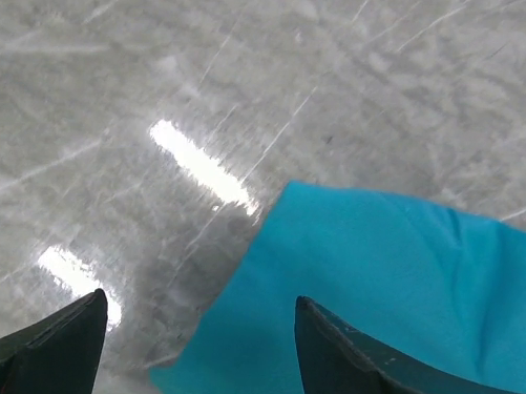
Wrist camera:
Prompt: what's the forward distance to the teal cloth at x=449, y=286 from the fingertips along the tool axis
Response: 1.9 cm

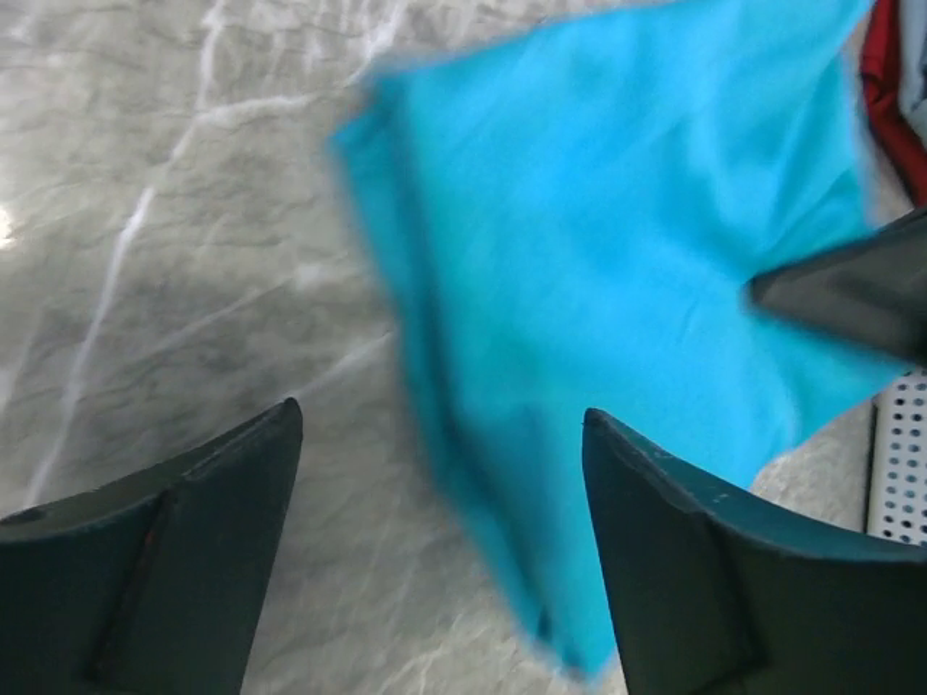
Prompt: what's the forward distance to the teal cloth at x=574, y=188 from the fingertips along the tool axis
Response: 8.2 cm

